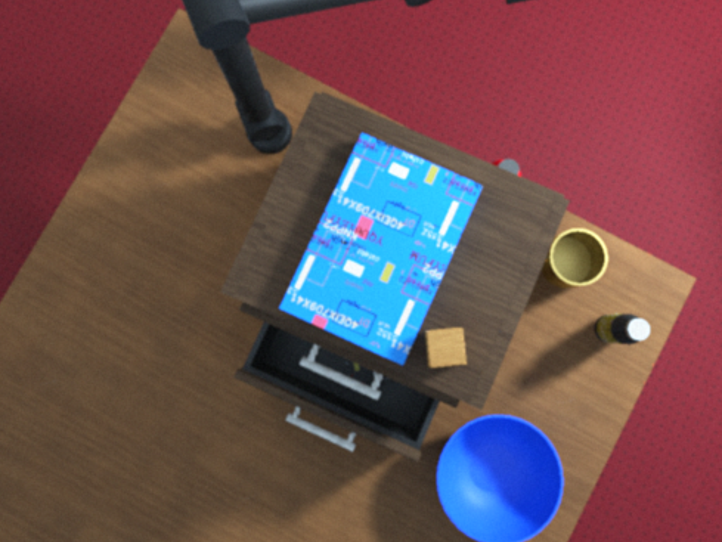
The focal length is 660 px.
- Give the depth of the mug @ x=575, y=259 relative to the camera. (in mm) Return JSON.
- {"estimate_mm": 1070}
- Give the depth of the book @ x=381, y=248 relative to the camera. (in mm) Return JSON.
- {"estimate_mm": 756}
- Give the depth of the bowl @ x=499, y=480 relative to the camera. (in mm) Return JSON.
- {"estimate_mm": 1049}
